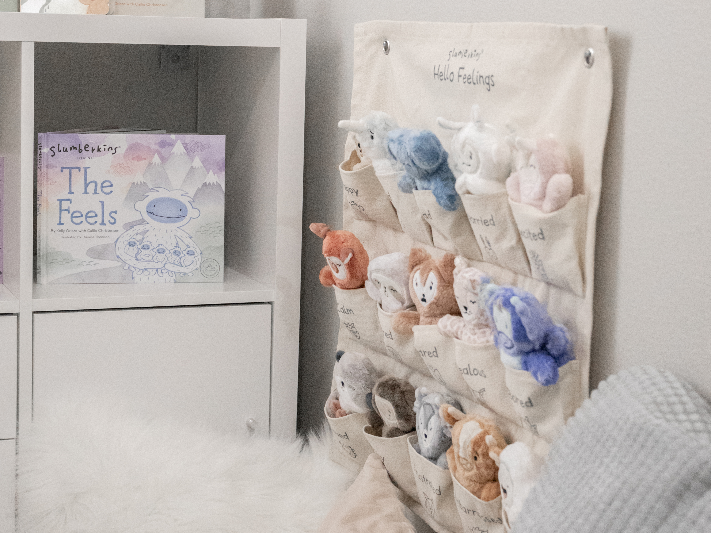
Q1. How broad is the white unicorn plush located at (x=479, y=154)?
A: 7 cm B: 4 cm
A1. A: 7 cm

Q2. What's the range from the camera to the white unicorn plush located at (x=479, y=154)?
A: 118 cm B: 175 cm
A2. B: 175 cm

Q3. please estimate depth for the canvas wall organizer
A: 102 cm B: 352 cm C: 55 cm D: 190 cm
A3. D: 190 cm

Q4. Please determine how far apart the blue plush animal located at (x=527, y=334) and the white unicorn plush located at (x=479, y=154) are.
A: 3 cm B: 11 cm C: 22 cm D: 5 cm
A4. C: 22 cm

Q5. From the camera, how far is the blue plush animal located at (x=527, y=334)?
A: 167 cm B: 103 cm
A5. A: 167 cm

